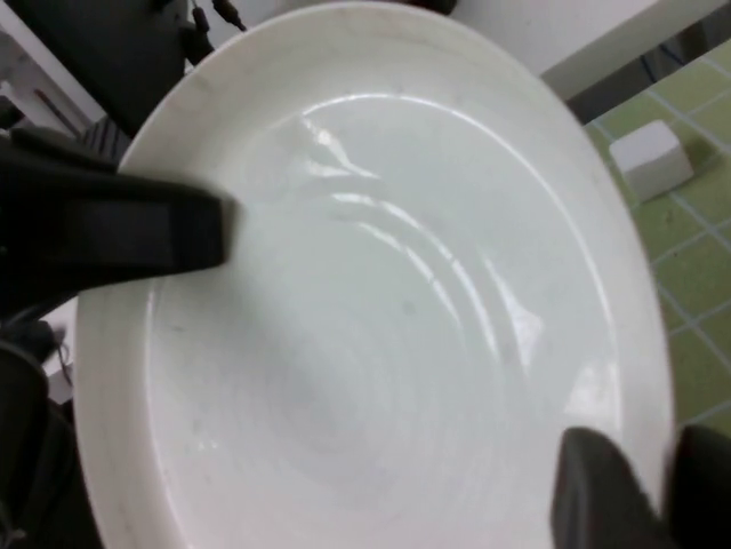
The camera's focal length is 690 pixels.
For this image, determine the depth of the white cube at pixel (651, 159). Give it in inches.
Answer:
13.9
